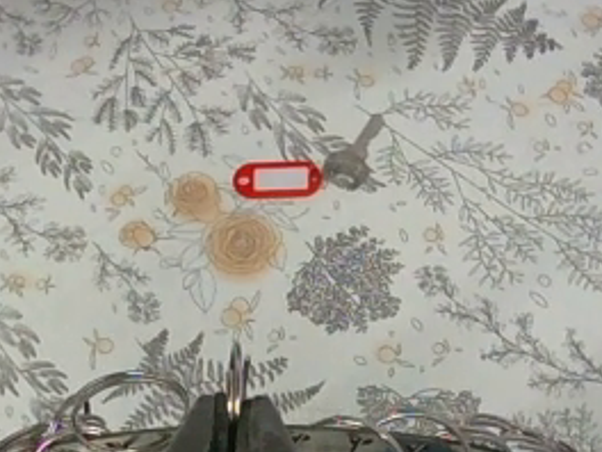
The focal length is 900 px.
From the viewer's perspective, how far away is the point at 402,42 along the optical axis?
21.46 inches

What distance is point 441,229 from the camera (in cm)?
48.2

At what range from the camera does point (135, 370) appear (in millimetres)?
443

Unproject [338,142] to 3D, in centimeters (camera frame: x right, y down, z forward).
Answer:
(2.0, -4.6, 51.1)

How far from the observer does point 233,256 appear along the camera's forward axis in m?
0.48

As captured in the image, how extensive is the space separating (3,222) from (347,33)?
0.23 meters

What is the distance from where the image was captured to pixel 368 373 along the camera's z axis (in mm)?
442

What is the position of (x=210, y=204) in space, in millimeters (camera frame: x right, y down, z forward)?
(-50, -11, 493)

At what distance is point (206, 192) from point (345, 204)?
3.03 inches

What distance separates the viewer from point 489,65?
0.54 metres

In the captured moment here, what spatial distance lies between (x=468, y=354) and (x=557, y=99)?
0.17m

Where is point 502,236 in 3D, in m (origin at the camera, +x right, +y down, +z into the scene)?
(0.105, 0.006, 0.479)

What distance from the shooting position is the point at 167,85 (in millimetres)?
534

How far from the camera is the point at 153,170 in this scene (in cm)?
50.5

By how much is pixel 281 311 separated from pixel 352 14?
202 mm

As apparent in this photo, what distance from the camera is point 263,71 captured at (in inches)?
21.15

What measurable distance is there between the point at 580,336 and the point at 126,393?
0.23 m
